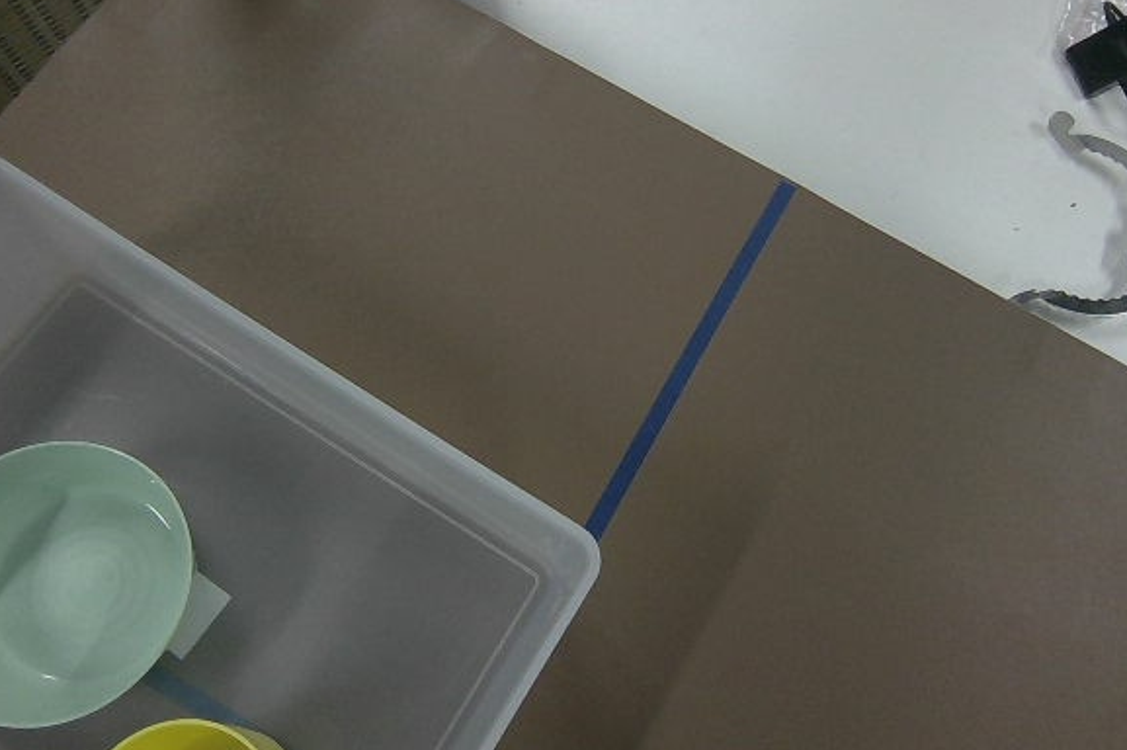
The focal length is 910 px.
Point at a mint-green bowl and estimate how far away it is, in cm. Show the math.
Pixel: (69, 547)
Edges: (69, 442), (69, 719)
Size in the image = 719 - 442 = 277 px
Actual size: about 11.9 cm
Distance = focal length * actual size / size in the image = 910 * 11.9 / 277 = 39.1 cm
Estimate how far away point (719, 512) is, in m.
0.47
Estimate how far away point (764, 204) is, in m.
0.53
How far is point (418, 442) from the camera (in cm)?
36.2
